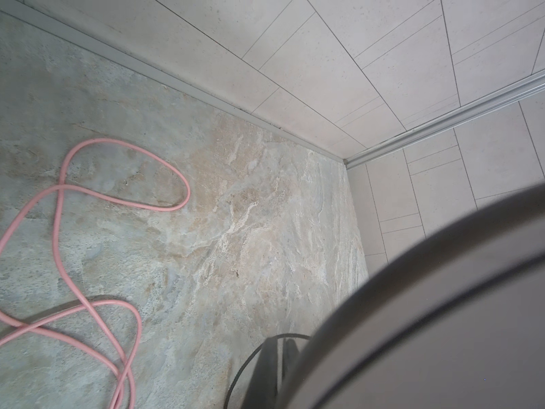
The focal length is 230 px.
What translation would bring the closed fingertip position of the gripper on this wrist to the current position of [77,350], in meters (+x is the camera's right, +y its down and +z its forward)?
(-0.180, 0.069, 0.115)

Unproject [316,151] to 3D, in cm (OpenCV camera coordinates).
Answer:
(12.7, -13.8, 65.8)

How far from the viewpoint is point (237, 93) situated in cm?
45.3

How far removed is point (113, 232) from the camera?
253 millimetres

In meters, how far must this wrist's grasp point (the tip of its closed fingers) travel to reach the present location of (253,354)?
0.290

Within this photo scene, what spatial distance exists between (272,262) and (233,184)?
14.9 cm

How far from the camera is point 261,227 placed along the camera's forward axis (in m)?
0.417

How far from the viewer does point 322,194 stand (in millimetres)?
620

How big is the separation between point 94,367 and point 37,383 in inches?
1.49

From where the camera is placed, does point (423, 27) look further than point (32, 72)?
Yes

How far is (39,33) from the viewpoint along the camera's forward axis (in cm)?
25.6

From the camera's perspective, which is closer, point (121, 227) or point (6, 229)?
point (6, 229)

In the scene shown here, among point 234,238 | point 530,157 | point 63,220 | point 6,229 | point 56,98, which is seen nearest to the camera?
point 6,229

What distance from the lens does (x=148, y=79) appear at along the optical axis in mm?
333

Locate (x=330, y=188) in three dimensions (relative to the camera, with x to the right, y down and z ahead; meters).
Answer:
(0.169, -0.041, 0.664)

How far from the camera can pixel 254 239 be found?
397 mm

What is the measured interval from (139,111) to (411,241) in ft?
2.489

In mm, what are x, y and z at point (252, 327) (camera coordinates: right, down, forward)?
(-31, 179, 347)

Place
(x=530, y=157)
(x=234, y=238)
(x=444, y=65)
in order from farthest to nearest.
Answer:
(x=530, y=157) > (x=444, y=65) > (x=234, y=238)

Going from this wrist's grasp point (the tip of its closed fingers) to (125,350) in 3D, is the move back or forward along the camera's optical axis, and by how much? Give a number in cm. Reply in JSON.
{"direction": "forward", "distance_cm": 14.0}

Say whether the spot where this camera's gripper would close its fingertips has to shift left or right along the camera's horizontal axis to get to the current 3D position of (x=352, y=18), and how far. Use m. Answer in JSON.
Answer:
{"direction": "right", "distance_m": 0.117}

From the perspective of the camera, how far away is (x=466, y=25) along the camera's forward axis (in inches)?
15.30

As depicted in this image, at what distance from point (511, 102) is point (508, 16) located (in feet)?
0.943

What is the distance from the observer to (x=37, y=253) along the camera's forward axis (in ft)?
0.679

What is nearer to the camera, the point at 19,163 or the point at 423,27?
the point at 19,163

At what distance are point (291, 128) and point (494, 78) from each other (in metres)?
0.472

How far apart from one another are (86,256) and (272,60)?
37.2 centimetres
